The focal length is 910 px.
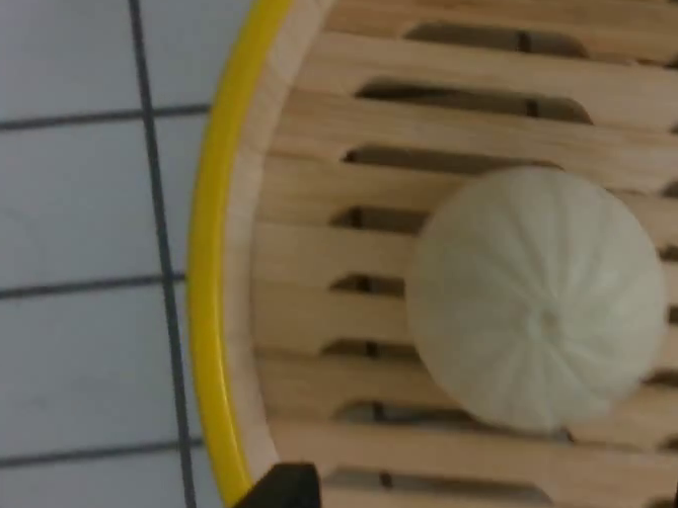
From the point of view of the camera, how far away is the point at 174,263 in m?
0.24

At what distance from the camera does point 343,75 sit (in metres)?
0.21

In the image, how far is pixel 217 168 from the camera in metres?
0.18

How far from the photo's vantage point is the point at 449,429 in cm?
20.2

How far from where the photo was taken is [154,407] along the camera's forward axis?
0.24 metres

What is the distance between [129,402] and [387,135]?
9.6cm

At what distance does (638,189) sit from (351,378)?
0.08m

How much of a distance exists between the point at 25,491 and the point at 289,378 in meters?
0.08

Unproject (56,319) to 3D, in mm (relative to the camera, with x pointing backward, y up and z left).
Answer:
(-243, -17, 70)

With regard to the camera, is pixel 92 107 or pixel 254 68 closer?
pixel 254 68

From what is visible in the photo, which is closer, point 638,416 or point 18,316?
point 638,416

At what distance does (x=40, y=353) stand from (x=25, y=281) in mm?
19

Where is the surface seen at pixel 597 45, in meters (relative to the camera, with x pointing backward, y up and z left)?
(-0.213, 0.050, -0.061)

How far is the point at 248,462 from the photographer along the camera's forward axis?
177 mm

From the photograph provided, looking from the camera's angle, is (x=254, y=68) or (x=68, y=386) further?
(x=68, y=386)

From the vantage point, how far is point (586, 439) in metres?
0.20

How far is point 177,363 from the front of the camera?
0.24 meters

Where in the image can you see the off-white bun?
[536, 299]
